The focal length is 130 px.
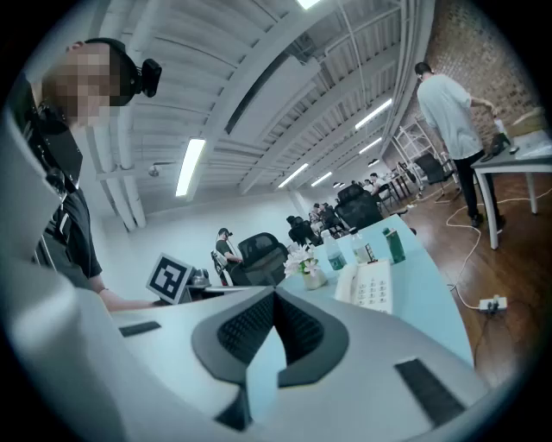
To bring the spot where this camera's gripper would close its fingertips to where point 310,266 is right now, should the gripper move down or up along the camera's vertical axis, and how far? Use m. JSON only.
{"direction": "down", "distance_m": 0.144}

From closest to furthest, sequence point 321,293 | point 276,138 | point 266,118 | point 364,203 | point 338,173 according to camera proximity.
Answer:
1. point 321,293
2. point 364,203
3. point 266,118
4. point 276,138
5. point 338,173

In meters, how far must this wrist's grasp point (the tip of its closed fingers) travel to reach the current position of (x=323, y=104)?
2.951

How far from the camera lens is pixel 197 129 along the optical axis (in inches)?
58.30

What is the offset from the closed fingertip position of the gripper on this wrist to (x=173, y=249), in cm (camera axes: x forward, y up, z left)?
(181.1, -49.1, 181.2)

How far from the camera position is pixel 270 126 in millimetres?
1926

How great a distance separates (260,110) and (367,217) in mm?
2026

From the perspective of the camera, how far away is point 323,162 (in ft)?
13.025

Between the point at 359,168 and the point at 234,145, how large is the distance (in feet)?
13.969

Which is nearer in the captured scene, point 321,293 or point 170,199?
point 321,293

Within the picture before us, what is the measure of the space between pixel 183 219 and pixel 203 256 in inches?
32.61

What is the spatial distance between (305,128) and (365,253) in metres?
2.634

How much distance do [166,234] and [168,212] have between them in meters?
0.432

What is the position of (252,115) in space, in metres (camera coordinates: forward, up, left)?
(1.611, 1.534, 0.364)

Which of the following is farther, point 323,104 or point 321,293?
point 323,104

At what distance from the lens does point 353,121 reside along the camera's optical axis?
261.1 centimetres

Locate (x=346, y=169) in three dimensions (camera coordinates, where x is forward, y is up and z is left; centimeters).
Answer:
(427.4, 180.8, -253.5)

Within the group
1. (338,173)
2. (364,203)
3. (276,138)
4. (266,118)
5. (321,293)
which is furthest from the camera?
(338,173)

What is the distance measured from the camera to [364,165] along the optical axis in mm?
3979

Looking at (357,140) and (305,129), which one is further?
(357,140)

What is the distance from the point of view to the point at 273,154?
2667 mm

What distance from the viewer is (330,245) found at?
46.8 centimetres

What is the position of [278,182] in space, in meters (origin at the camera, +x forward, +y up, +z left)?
(3.897, 1.116, -0.037)

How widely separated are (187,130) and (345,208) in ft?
7.526

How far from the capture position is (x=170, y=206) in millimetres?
2127

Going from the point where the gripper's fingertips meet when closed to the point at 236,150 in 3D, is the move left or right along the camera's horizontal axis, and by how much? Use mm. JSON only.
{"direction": "left", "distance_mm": 757}

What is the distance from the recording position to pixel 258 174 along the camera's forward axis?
2950mm
